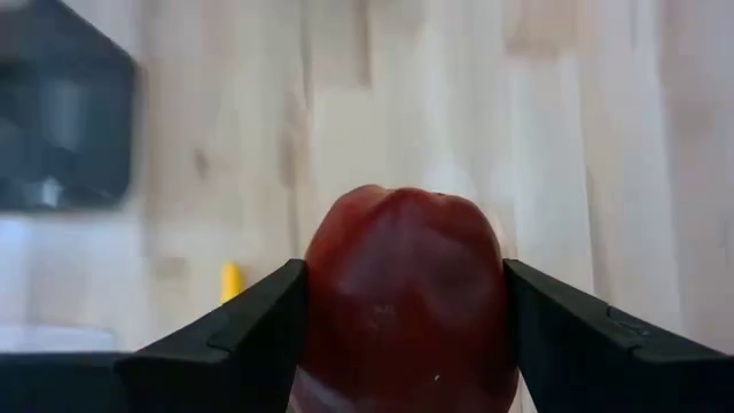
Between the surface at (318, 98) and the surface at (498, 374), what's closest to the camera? The surface at (498, 374) is closer.
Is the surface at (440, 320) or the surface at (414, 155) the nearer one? Should be the surface at (440, 320).
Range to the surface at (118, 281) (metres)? 0.274 metres or so.
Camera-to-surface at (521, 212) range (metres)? Depth: 0.235 metres.
